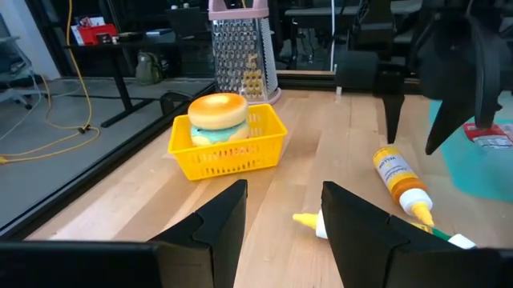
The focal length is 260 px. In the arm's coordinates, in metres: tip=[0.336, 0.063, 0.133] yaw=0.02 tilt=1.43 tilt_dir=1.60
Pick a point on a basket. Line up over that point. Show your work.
Basket: pixel (250, 154)
Going straight down, the gripper lands: below the image
Gap right in the image ≈ -0.027 m
Gap up in the image ≈ 0.211 m
Image right, in the arm's axes = (cos(yaw), sin(yaw)) = (cos(0.02), sin(0.02)) = (1.000, 0.020)
Image up, in the arm's axes = (-sin(yaw), cos(yaw)) = (-0.020, 1.000)
Move = gap right × image right + gap up × image up = -0.027 × (1.000, 0.020) + 0.211 × (-0.020, 1.000) = (-0.031, 0.210) m
Goal = tip + move = (0.336, 0.063) + (-0.031, 0.210) = (0.305, 0.273) m
Length of the move = √((-0.031)² + 0.210²) = 0.212 m
Lined up before moving (within 0.02 m)? 0.212 ≥ 0.02, so no
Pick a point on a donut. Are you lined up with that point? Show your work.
Donut: pixel (218, 110)
Going straight down, the gripper lands: below the image
Gap right in the image ≈ -0.064 m
Gap up in the image ≈ 0.229 m
Image right, in the arm's axes = (cos(yaw), sin(yaw)) = (cos(0.02), sin(0.02)) = (1.000, 0.020)
Image up, in the arm's axes = (-sin(yaw), cos(yaw)) = (-0.020, 1.000)
Move = gap right × image right + gap up × image up = -0.064 × (1.000, 0.020) + 0.229 × (-0.020, 1.000) = (-0.069, 0.228) m
Goal = tip + move = (0.336, 0.063) + (-0.069, 0.228) = (0.267, 0.291) m
Length of the move = √((-0.069)² + 0.228²) = 0.238 m
Lined up (within 0.02 m)? 0.238 ≥ 0.02, so no
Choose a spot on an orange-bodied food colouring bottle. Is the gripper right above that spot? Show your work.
Orange-bodied food colouring bottle: pixel (405, 185)
Going straight down, the gripper lands: below the image
Gap right in the image ≈ 0.140 m
Gap up in the image ≈ 0.135 m
Image right, in the arm's axes = (cos(yaw), sin(yaw)) = (cos(0.02), sin(0.02)) = (1.000, 0.020)
Image up, in the arm's axes = (-sin(yaw), cos(yaw)) = (-0.020, 1.000)
Move = gap right × image right + gap up × image up = 0.140 × (1.000, 0.020) + 0.135 × (-0.020, 1.000) = (0.137, 0.138) m
Goal = tip + move = (0.336, 0.063) + (0.137, 0.138) = (0.473, 0.201) m
Length of the move = √(0.137² + 0.138²) = 0.194 m
Lined up (within 0.02 m)? 0.194 ≥ 0.02, so no
